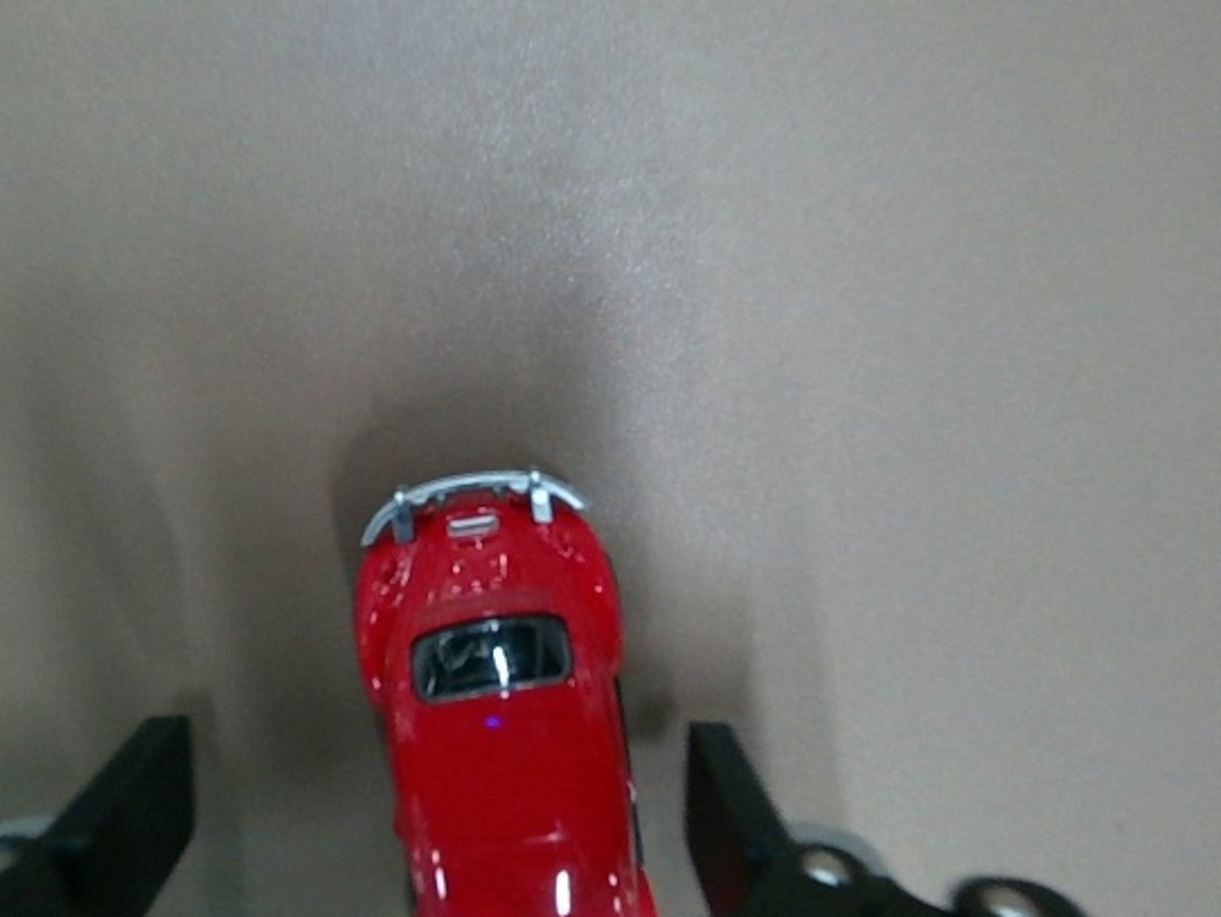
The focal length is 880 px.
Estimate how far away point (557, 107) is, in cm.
15.1
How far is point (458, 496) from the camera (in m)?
0.153
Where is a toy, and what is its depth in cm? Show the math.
Location: (487, 604)
Edges: (387, 742), (620, 712)
Size in the image = sqrt((620 - 387)**2 + (742 - 712)**2) = 235 px
Actual size ~ 3.6 cm
Distance = focal length * actual size / size in the image = 880 * 3.6 / 235 = 13.5 cm
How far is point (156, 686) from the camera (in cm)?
16.0
